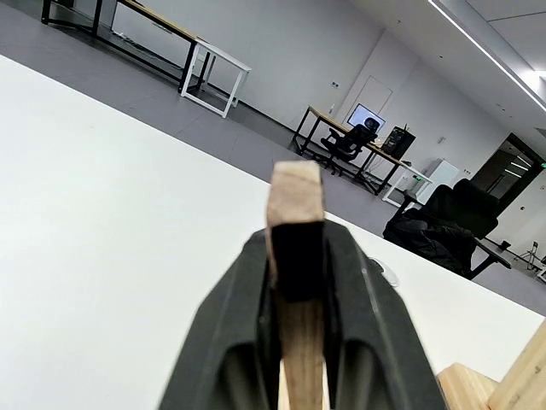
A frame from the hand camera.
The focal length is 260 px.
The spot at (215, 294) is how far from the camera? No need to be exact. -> Roughly 7 centimetres.
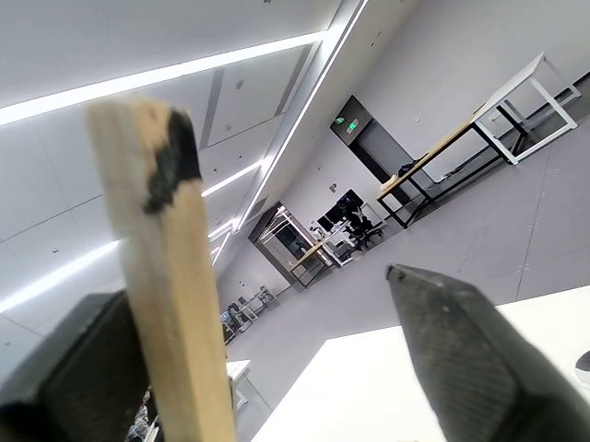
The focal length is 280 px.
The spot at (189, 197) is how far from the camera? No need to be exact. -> Roughly 6 centimetres.
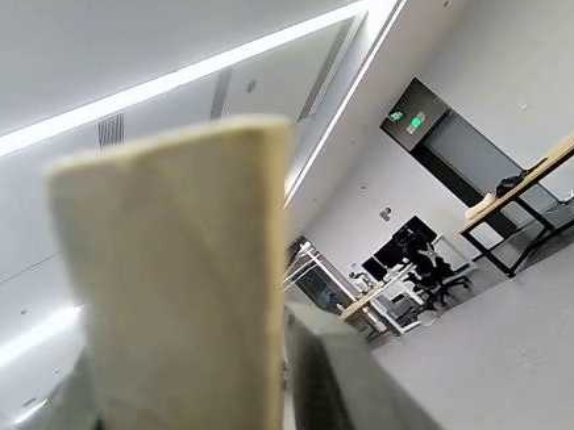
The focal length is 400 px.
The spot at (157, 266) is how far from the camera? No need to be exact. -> Roughly 5 centimetres.
